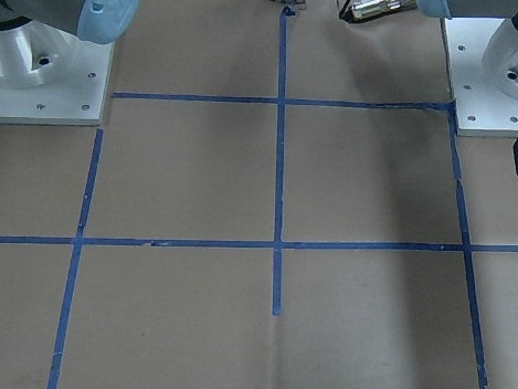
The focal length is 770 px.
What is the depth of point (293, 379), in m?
0.88
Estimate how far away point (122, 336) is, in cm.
90.0
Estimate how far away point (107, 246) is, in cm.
95.6
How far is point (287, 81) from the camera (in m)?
1.11
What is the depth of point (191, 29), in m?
1.15
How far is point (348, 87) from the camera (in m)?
1.11
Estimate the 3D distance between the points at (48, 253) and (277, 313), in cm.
29.4
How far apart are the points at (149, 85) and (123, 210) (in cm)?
22.2
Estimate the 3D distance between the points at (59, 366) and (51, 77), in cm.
43.9
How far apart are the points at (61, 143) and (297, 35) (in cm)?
38.3
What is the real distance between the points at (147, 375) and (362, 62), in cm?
56.9
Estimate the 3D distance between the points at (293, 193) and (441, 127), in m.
0.24
